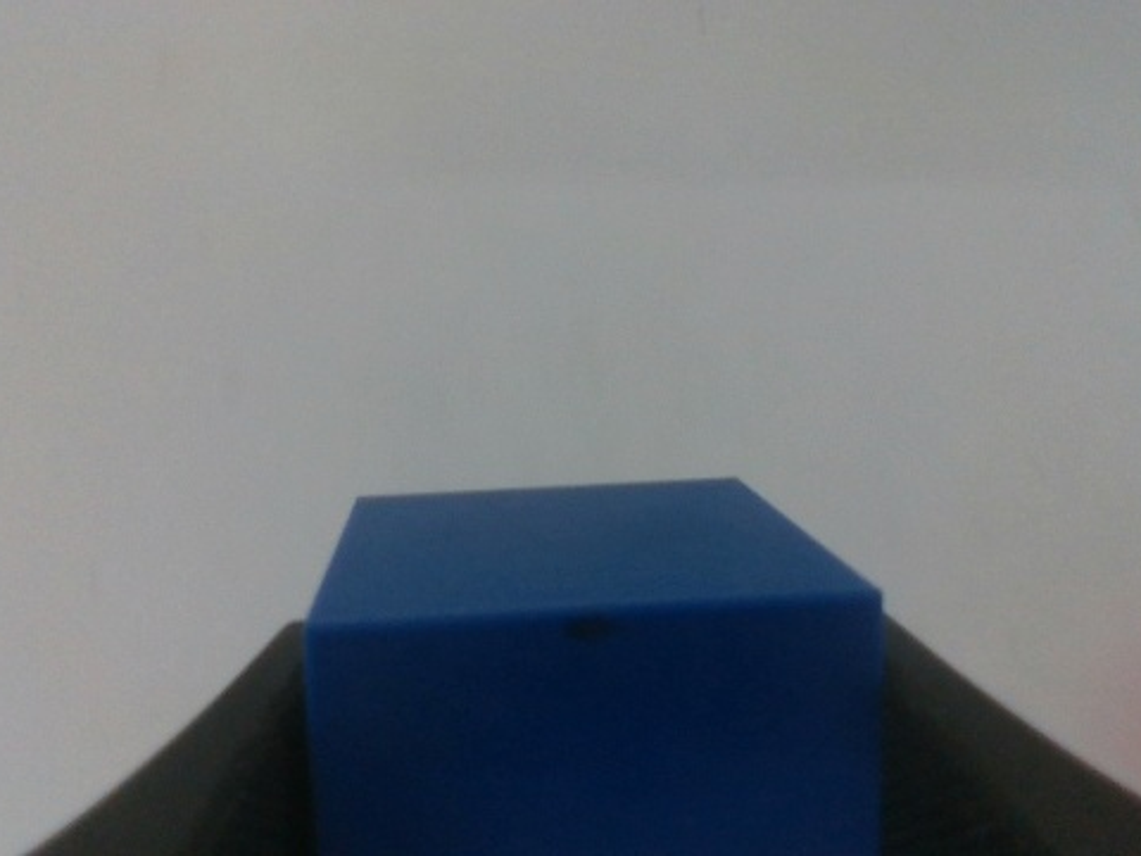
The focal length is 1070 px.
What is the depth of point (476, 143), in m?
0.232
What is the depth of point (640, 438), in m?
0.244
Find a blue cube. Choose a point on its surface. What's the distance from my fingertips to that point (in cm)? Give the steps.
Where the fingertips would meet: at (593, 709), depth ≈ 11.9 cm
Blue cube: at (593, 650), depth ≈ 11.1 cm
Ahead = object depth − fingertip depth = 11.1 − 11.9 = -0.8 cm
Right of the fingertips ≈ 0.0 cm
Down from the fingertips ≈ -0.8 cm
Distance = √(ahead² + right² + down²) = √((-0.8)² + 0.0² + (-0.8)²) = 1.1 cm
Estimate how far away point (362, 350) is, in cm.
23.5
